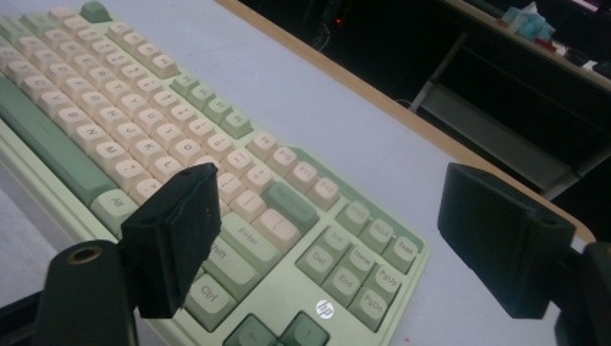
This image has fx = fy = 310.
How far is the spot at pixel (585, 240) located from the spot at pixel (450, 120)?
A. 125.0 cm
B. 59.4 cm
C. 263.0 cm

A

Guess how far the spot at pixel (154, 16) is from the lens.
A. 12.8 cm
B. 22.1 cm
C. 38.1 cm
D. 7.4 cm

C

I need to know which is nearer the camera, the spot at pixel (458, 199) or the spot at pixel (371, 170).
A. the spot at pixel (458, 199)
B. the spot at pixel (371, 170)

A

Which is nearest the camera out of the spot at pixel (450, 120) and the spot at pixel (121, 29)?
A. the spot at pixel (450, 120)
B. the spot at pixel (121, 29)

B

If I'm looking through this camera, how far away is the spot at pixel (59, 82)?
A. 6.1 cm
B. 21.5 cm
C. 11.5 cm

B

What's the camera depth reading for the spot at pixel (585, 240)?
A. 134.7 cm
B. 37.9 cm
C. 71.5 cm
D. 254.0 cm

B

